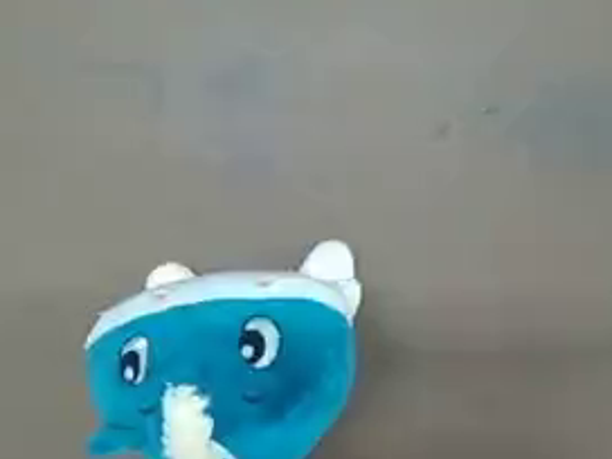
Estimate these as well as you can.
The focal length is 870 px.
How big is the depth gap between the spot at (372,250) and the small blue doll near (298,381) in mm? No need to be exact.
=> Roughly 166 mm.
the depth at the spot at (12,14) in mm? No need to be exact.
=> Roughly 571 mm.
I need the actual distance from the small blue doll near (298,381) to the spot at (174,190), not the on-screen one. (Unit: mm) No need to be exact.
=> Roughly 209 mm.
